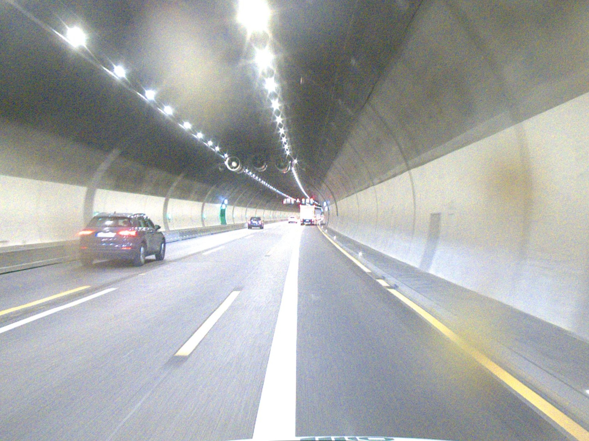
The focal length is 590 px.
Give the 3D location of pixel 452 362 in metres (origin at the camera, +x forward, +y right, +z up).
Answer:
(6.45, 1.73, -1.49)

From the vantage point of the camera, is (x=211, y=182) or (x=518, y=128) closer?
(x=518, y=128)

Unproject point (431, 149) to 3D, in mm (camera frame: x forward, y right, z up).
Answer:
(16226, 3760, 1861)

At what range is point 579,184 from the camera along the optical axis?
8.14 meters

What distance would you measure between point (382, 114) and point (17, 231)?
58.6 ft

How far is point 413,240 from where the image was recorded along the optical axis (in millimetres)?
19635

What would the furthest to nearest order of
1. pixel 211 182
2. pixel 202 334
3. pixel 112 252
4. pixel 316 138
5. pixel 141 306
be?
pixel 211 182 > pixel 316 138 > pixel 112 252 > pixel 141 306 > pixel 202 334

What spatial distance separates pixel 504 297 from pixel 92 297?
7.60 meters

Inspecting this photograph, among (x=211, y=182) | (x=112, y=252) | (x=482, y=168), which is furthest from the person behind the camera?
(x=211, y=182)

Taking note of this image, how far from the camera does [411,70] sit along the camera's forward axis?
13952 millimetres

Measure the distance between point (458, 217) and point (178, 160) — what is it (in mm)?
39608

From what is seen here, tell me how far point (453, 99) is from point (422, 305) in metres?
4.55

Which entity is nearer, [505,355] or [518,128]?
[505,355]

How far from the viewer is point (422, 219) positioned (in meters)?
18.6

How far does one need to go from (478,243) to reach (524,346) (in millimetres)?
6001

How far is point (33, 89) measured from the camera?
23.2 m

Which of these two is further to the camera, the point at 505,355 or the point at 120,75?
the point at 120,75

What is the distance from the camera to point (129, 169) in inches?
1625

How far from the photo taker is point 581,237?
8.00 m

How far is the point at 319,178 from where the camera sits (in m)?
68.0

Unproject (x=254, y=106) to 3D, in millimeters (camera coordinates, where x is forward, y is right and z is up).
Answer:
(37368, -2494, 6862)

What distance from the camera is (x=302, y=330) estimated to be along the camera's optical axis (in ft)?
26.9

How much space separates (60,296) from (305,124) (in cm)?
2588
